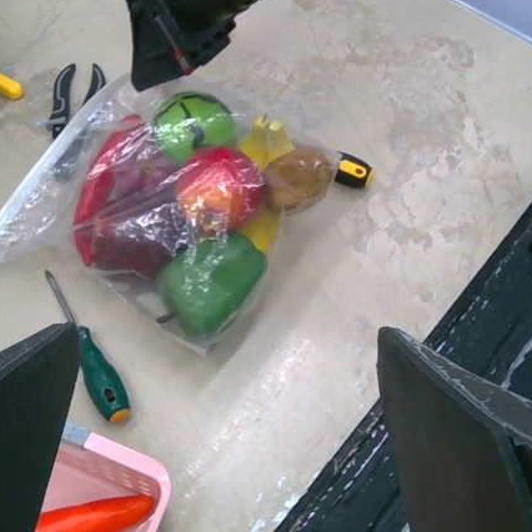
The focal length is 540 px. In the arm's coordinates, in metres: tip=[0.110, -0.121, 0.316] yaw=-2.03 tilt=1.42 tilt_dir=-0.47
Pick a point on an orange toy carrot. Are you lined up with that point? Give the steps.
Orange toy carrot: at (91, 517)
Spot straight below the gripper: (217, 501)
Offset right in the image ~ -0.085 m
Offset up in the image ~ -0.016 m
Image right, in the arm's axes = (cos(yaw), sin(yaw)) = (cos(-2.03), sin(-2.03)) = (-0.443, -0.896)
Image up, in the arm's axes = (-sin(yaw), cos(yaw)) = (0.896, -0.443)
Move = offset right * image right + offset up * image up = -0.085 * (-0.443, -0.896) + (-0.016) * (0.896, -0.443) = (0.023, 0.083) m
Target = tip + move = (0.110, -0.121) + (0.023, 0.083) = (0.133, -0.038) m
Length of the move = sqrt(0.023**2 + 0.083**2) = 0.086 m
Lined up (within 0.02 m)? 0.086 >= 0.02, so no
